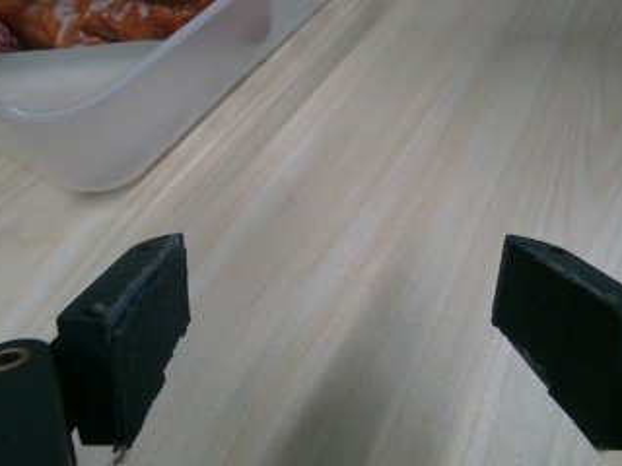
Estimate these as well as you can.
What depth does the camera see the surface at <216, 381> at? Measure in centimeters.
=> Estimated at 13.3 centimeters.
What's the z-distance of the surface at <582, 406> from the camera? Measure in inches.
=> 2.9 inches.
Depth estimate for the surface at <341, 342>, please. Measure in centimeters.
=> Its depth is about 14.2 centimeters.
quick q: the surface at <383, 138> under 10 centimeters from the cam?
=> no
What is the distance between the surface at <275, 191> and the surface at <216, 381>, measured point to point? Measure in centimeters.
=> Somewhere around 7.5 centimeters.
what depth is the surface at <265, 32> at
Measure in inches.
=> Somewhere near 7.4 inches.
